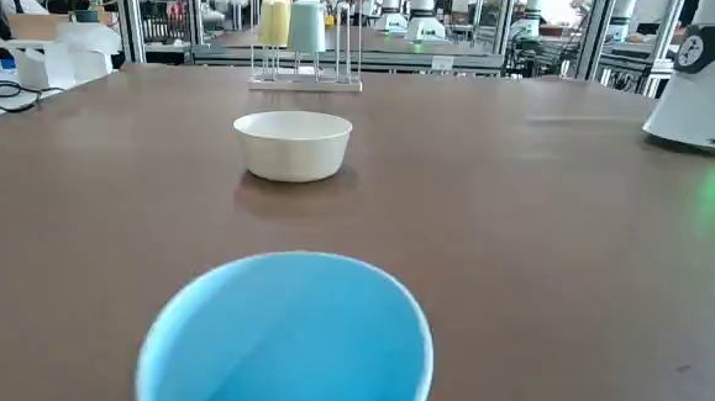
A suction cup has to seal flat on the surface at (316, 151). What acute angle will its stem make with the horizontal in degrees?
10 deg

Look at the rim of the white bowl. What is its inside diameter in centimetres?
10 centimeters

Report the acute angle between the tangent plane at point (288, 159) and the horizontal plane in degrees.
81 deg

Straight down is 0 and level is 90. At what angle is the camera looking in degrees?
69 deg

